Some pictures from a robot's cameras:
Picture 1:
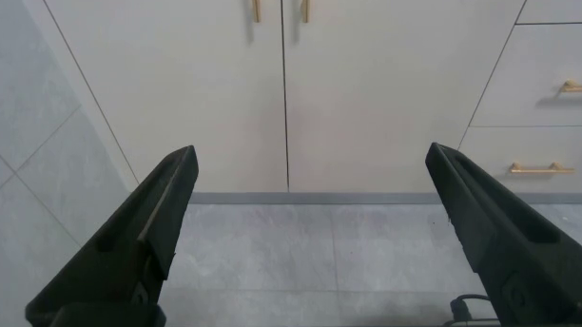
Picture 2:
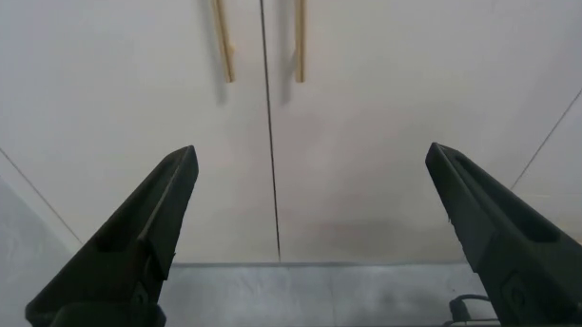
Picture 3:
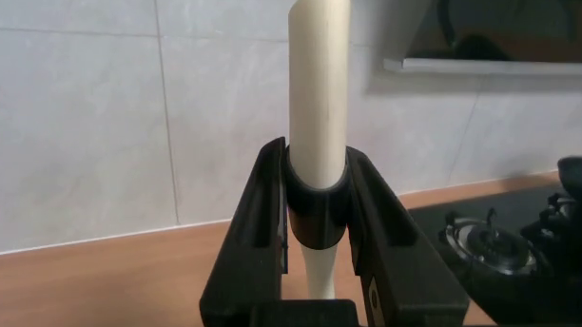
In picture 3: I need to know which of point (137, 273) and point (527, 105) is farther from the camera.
point (527, 105)

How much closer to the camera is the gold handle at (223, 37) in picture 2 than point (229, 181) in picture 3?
38.6 cm

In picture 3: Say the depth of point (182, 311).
around 48.9 cm

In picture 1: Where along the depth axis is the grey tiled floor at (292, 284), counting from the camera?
around 81.9 cm

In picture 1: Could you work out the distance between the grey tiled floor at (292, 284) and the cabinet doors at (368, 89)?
around 53.6 cm

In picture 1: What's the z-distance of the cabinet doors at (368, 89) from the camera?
around 65.0 cm

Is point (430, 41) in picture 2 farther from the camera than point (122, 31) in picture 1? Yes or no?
no

